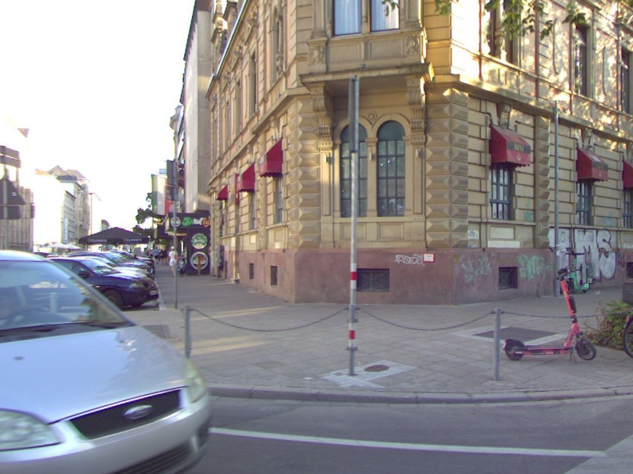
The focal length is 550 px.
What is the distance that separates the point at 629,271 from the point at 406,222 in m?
11.0

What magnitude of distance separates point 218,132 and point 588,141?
58.2 ft

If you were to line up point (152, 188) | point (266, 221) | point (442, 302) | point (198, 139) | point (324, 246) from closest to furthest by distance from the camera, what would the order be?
1. point (442, 302)
2. point (324, 246)
3. point (266, 221)
4. point (198, 139)
5. point (152, 188)

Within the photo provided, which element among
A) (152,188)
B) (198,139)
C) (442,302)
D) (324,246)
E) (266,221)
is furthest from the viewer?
(152,188)

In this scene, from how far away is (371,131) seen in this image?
13.3 m

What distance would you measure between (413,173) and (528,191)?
4.07 metres

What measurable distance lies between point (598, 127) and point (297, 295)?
11.5 m

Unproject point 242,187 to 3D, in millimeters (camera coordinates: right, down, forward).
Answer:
(-2749, -1758, 20519)

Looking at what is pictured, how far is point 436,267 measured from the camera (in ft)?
41.7

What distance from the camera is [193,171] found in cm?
3485

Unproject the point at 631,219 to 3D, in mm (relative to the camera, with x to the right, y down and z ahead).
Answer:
(11498, -620, 19887)

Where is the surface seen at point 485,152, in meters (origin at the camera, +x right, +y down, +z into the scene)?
(4.21, -2.02, 13.65)

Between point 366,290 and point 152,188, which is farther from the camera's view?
point 152,188

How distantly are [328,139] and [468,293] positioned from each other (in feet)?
16.0

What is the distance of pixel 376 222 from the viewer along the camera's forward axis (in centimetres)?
1319

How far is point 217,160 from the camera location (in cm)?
2849

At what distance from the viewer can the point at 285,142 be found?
15170 millimetres

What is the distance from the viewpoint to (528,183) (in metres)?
15.0

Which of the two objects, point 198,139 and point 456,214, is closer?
point 456,214

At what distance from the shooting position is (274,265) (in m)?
16.3

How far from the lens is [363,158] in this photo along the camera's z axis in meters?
13.4

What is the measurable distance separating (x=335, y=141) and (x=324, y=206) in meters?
1.55

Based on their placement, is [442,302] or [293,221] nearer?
[442,302]
